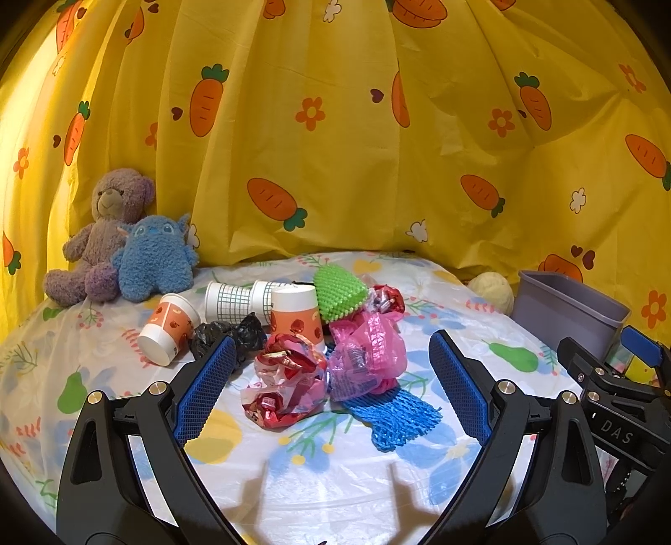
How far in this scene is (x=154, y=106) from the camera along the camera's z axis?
0.429 metres

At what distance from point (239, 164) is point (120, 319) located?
0.395 meters

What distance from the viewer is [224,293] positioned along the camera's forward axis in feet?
1.129

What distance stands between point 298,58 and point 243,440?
2.330 feet

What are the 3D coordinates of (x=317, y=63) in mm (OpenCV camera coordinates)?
(-33, -468, 448)

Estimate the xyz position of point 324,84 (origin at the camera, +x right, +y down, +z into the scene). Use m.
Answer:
(-0.017, -0.406, 0.461)

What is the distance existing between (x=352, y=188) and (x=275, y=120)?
247 mm

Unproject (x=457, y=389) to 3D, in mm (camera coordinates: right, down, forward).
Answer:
(46, 45, 79)

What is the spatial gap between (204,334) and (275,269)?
319 mm

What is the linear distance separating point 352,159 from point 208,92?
14.56 inches

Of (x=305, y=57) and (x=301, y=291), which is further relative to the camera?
(x=305, y=57)

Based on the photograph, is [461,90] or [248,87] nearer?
[248,87]

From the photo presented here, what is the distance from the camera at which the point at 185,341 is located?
0.933 feet

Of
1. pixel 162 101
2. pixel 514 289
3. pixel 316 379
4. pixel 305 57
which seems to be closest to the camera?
pixel 316 379

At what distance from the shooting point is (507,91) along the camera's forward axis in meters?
0.425

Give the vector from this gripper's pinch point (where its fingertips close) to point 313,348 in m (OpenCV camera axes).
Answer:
(-0.017, 0.040, 0.097)

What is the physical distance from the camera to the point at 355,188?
0.536 metres

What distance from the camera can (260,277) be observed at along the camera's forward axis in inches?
20.51

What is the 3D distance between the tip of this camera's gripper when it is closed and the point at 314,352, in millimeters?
108

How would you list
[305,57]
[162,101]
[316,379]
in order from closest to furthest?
[316,379] → [162,101] → [305,57]

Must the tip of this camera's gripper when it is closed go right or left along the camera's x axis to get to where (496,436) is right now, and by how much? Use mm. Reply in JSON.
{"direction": "right", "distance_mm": 45}

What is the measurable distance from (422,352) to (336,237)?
1.204 feet

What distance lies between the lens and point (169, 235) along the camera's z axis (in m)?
0.460

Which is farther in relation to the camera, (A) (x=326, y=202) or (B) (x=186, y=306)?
(A) (x=326, y=202)

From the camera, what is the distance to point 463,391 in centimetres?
7.4

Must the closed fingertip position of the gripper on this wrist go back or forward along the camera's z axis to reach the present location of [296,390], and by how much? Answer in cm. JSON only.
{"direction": "forward", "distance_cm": 8.4}

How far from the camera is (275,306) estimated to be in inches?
11.00
